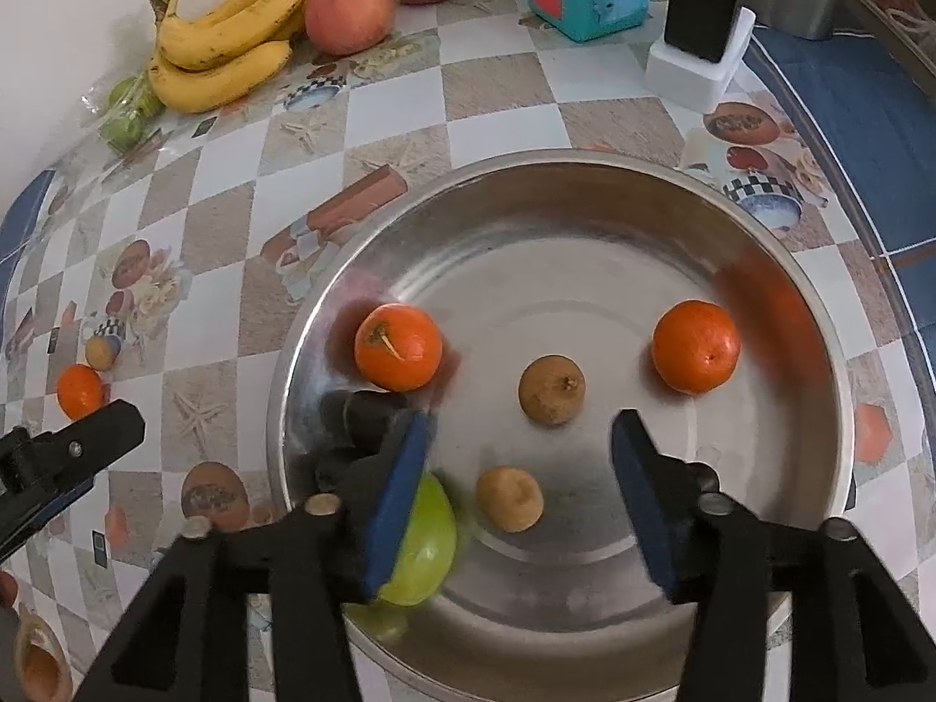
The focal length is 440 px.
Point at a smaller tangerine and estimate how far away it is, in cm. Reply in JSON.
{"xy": [398, 346], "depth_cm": 16.6}
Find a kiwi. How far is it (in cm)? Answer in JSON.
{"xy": [550, 392], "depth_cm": 16.0}
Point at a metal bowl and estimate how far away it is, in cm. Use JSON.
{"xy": [558, 252], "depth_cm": 20.5}
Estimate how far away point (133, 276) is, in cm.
23.8
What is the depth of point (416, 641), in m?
0.130
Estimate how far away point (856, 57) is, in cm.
25.8
